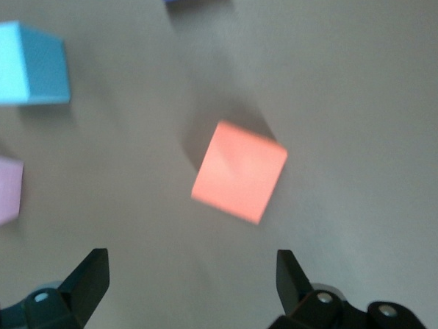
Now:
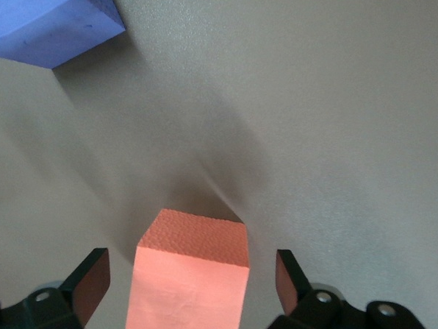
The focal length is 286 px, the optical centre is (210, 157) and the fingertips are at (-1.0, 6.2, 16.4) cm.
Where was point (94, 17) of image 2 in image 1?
out of view
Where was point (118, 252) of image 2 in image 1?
[184, 153]
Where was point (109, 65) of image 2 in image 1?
[207, 8]
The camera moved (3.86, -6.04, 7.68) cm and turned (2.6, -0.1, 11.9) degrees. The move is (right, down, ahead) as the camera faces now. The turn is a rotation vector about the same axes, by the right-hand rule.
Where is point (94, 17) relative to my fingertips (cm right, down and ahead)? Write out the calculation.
Match in image 1: out of view, so can't triangulate
Estimated depth: about 15.4 cm
Right of the camera = (x - centre x) * depth / focal length = (94 - 210) * 15.4 / 286 = -6.2 cm
Down from the camera = (y - centre y) * depth / focal length = (17 - 157) * 15.4 / 286 = -7.5 cm
Offset = (right, down, depth) - fingertips = (-6.2, -7.5, 15.4) - (-1.0, 6.2, 16.4) = (-5.2, -13.7, -1.0) cm
Would the fingertips close on that exact spot? no
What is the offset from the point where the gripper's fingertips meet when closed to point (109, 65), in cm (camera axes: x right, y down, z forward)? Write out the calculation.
Match in image 1: (207, 8)
Lens distortion: small
Corrected for the turn = (207, 8) rotated by (-2.6, 0.1, -11.9) degrees = (179, 28)
Parallax in x = 179 - 109 = 70 px
Pixels from centre = 179 - 210 = -31 px
Depth = (focal length * move right - pixels from centre * move ahead) / parallax = (286 * 3.86 - (-31) * 7.68) / 70 = (1103.96 - (-238.08)) / 70 = 1342.04 / 70 = 19.2 cm
Right of the camera = (x - centre x) * depth / focal length = (109 - 210) * 19.2 / 286 = -6.8 cm
Down from the camera = (y - centre y) * depth / focal length = (65 - 157) * 19.2 / 286 = -6.2 cm
Offset = (right, down, depth) - fingertips = (-6.8, -6.2, 19.2) - (-1.0, 6.2, 16.4) = (-5.8, -12.4, 2.8) cm
Would the fingertips close on that exact spot? no
